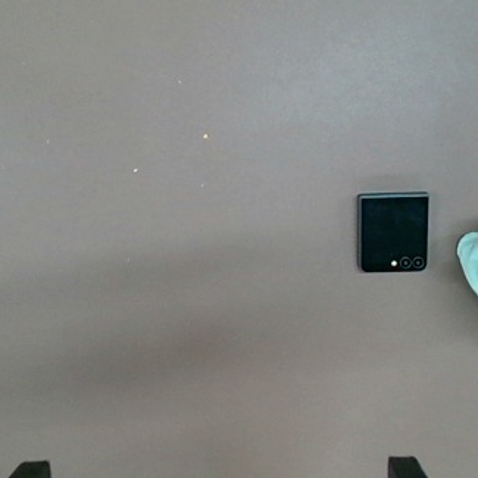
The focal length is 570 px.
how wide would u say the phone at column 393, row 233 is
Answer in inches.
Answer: 2.8 in.
